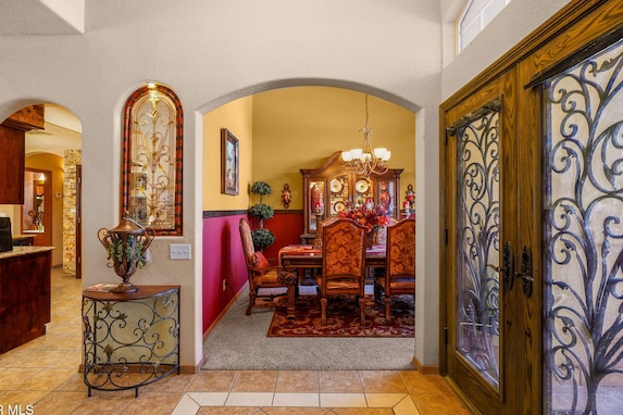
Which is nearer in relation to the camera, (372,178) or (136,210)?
(136,210)

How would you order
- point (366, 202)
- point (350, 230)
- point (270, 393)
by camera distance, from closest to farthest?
1. point (270, 393)
2. point (350, 230)
3. point (366, 202)

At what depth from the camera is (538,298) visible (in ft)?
5.73

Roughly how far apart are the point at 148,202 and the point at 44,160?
702 centimetres

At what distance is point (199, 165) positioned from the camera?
9.76 ft

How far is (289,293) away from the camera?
4240 millimetres

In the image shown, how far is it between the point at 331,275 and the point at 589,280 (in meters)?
2.64

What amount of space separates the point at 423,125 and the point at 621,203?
1735 millimetres

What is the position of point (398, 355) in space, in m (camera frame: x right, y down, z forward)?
(0.79, 1.34, 3.25)

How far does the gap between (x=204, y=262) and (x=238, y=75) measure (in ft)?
6.46

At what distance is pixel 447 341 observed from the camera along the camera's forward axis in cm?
283

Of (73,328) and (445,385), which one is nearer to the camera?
(445,385)

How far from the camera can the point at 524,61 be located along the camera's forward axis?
182 centimetres

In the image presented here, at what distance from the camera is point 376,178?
21.1 feet

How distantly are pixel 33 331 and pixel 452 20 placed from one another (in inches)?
193

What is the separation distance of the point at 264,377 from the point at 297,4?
3035mm

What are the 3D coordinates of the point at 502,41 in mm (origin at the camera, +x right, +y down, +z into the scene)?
(1090, -947, 2012)

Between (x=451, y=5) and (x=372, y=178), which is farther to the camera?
(x=372, y=178)

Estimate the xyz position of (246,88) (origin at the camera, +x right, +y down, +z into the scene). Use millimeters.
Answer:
(-544, -991, 2902)

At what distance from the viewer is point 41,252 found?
12.1ft

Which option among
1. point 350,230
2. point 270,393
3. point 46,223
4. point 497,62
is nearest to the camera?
point 497,62

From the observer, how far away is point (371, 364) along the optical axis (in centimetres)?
306

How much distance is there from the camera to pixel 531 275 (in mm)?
1799
